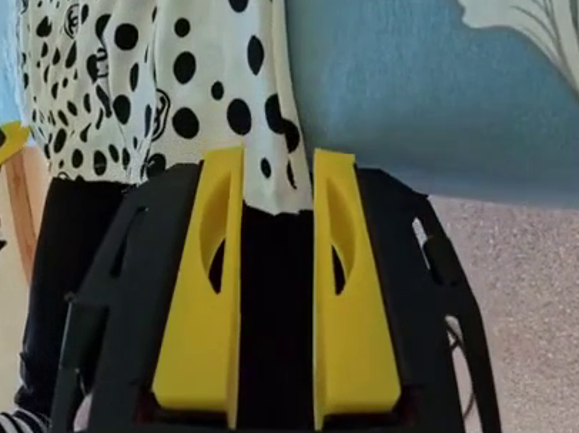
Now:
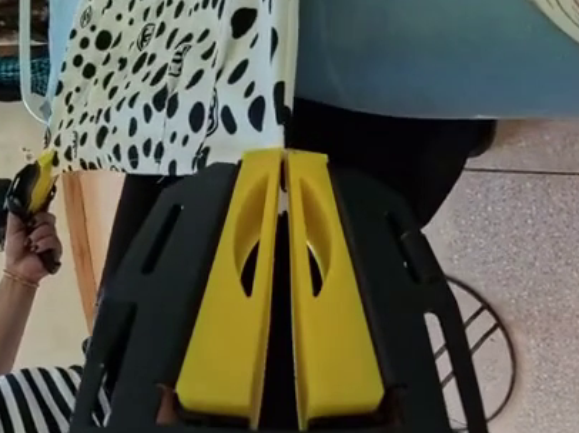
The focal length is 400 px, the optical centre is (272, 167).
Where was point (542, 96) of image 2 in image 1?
[556, 201]
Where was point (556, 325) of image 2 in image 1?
[518, 345]
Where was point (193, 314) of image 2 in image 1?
on the gripper
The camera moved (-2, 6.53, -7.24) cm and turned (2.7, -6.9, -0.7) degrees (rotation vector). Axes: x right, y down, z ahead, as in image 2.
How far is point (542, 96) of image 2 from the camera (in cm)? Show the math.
Same point in image 1: (556, 201)
Lens distortion: too large to triangulate
Estimated depth: about 20.4 cm
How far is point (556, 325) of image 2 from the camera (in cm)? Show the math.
Same point in image 1: (518, 345)
Lens distortion: too large to triangulate
Estimated depth: about 63.1 cm
